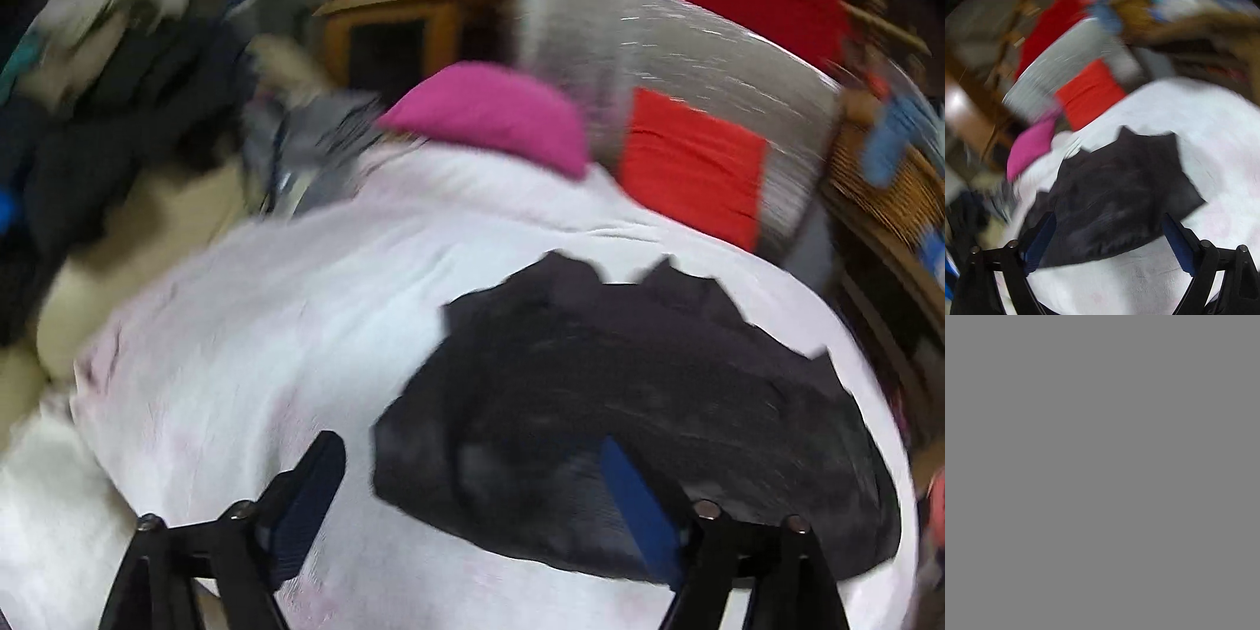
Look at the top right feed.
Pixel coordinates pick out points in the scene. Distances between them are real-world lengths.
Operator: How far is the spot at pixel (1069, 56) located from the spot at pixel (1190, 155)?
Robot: ~98cm
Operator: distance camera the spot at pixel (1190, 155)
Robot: ~27cm
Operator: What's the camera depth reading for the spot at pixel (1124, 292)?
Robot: ~18cm
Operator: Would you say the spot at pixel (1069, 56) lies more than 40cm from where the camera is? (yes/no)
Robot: yes
